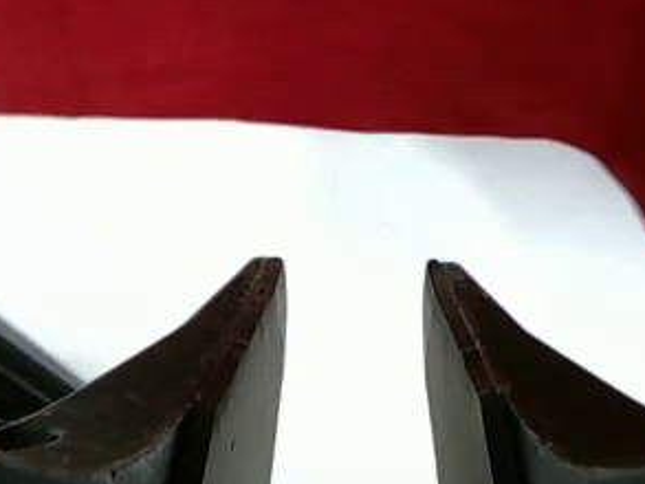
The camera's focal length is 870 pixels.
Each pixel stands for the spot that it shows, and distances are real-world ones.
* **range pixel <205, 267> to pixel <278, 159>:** 5.4 cm
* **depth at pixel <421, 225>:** 21.4 cm
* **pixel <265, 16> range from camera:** 16.4 cm
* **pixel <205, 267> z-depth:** 24.5 cm
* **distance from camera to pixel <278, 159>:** 20.2 cm
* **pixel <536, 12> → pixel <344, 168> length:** 6.3 cm
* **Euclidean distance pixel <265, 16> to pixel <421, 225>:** 7.2 cm
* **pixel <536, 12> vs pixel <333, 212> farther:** pixel <333, 212>
